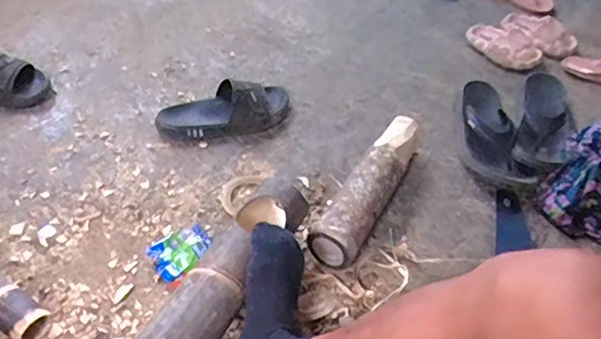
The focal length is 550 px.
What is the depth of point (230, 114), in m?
1.016
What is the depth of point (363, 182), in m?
0.890
